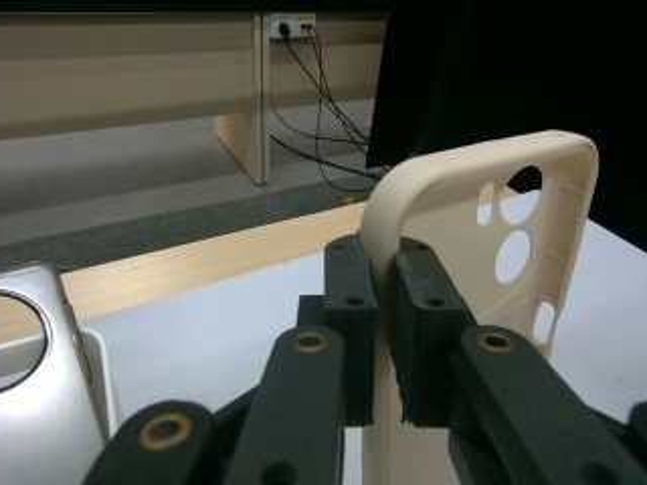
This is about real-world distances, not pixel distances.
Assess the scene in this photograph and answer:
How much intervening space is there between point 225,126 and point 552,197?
2.028m

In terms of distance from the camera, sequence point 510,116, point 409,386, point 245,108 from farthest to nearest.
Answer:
point 245,108 → point 510,116 → point 409,386

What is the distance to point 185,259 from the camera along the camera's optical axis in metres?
0.483

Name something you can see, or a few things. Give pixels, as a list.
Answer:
- case (518,190)

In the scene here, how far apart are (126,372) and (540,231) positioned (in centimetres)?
30.4

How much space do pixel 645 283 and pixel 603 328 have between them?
107 millimetres

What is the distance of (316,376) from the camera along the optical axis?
0.063 meters

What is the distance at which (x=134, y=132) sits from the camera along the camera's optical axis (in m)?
2.267

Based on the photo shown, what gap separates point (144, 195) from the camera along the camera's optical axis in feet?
5.894

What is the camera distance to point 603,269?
47.7 centimetres

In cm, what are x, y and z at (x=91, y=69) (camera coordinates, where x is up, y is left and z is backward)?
(54.1, 72.3, -139.1)

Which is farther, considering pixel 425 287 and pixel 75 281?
pixel 75 281

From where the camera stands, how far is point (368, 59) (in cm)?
177.3

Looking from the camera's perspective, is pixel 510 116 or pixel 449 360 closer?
pixel 449 360

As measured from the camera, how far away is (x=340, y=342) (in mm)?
72

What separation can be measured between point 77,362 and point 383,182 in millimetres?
217

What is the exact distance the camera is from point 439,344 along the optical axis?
0.257ft

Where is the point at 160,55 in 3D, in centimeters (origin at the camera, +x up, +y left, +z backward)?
(61.4, 53.3, -145.4)
